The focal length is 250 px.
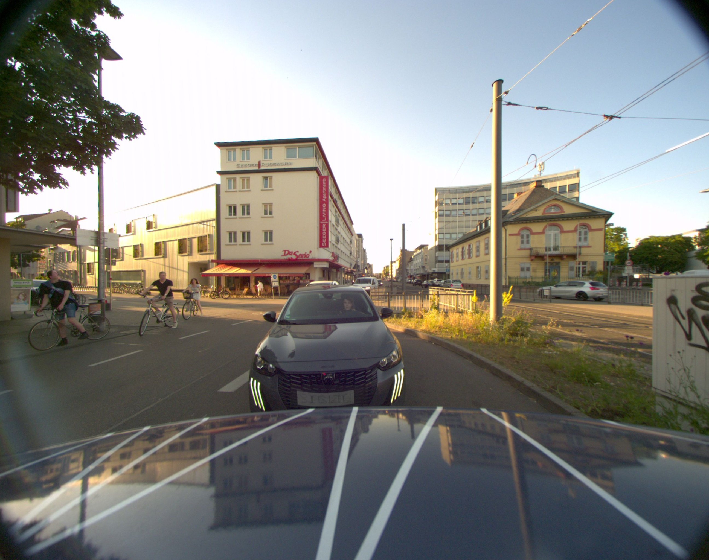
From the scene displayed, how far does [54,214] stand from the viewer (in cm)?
6362

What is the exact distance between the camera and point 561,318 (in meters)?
9.84

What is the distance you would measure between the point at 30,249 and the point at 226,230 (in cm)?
1519

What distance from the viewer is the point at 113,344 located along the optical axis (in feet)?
22.6

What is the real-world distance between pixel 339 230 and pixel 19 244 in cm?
3335

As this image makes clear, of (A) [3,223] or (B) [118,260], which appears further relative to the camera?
(B) [118,260]

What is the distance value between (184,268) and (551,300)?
3645 cm

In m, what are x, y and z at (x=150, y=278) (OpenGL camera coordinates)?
(-27.50, 0.60, -33.30)

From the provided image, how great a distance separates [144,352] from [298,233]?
20.7m

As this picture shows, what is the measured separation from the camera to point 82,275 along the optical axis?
44.5 metres

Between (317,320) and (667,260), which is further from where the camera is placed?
(667,260)

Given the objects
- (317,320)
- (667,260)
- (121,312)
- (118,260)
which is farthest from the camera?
(667,260)

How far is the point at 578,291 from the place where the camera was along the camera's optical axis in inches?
687

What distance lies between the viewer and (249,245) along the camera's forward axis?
26094mm

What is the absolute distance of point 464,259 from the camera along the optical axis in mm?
48194

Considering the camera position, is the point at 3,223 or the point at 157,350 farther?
the point at 3,223

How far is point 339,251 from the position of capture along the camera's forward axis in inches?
1688

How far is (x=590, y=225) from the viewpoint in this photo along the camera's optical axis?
2874 centimetres

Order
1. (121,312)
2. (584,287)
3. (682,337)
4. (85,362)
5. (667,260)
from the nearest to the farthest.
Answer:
1. (682,337)
2. (85,362)
3. (121,312)
4. (584,287)
5. (667,260)

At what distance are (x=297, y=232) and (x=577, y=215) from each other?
3198 cm

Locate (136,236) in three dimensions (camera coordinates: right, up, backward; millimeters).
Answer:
(-30804, 6464, -34897)

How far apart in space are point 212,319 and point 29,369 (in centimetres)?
556

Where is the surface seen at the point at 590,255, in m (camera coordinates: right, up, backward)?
(27.19, 3.15, -28.79)
